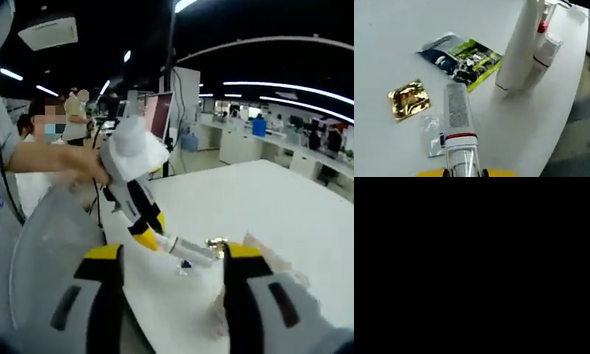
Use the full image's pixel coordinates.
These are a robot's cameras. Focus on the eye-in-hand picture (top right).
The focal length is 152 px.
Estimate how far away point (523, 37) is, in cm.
13.7
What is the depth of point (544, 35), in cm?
16.2
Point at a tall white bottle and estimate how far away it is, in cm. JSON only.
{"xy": [518, 44], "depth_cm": 14.5}
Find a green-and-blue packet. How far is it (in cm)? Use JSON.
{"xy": [462, 59], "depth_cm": 29.0}
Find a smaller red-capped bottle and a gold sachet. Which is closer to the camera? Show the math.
Smaller red-capped bottle: at (543, 26), depth ≈ 16.1 cm
Gold sachet: at (408, 100), depth ≈ 24.4 cm
Compare the depths: 16.1 < 24.4
Closer to the camera: smaller red-capped bottle
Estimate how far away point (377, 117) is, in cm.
22.6
